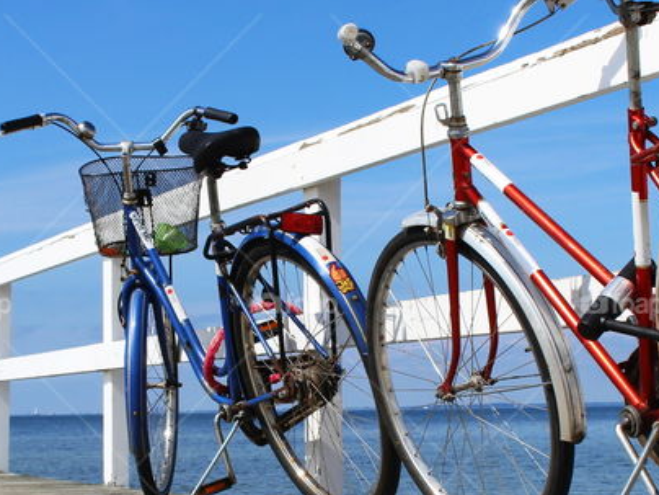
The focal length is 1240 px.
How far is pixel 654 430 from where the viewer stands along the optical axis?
2.28 m

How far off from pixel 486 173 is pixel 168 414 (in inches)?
66.6

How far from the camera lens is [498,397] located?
2.81 metres

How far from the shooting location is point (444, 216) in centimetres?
287

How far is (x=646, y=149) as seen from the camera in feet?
7.70

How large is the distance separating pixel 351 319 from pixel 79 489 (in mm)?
2392

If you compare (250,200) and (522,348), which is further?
(250,200)

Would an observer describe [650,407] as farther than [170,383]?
No

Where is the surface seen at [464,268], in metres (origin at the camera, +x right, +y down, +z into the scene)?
(0.31, 0.05, 2.91)

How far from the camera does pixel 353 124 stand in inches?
143

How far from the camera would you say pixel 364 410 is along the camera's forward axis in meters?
3.37

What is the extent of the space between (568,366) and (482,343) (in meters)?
0.36

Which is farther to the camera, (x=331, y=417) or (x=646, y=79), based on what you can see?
(x=331, y=417)

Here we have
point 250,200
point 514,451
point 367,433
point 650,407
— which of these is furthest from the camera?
point 250,200

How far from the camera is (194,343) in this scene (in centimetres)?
364

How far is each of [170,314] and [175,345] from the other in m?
0.28

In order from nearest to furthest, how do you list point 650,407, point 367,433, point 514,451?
point 650,407 < point 514,451 < point 367,433

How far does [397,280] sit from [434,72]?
57cm

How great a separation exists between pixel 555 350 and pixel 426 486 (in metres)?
0.61

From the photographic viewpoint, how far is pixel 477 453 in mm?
2913

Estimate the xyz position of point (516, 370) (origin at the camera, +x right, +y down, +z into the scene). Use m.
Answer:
(0.41, 0.27, 2.77)

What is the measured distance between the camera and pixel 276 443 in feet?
11.5

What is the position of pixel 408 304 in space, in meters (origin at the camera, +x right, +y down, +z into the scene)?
(0.20, 0.14, 3.10)
